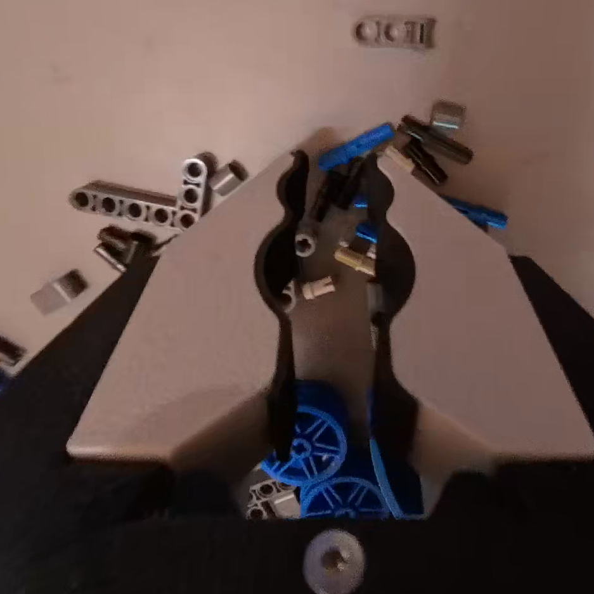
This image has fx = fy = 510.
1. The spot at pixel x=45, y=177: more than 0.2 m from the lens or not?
no
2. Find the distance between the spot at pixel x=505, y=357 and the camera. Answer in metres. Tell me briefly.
0.076 m from the camera.
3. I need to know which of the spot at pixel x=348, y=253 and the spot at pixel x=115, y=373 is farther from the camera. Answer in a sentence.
I think the spot at pixel x=348, y=253.
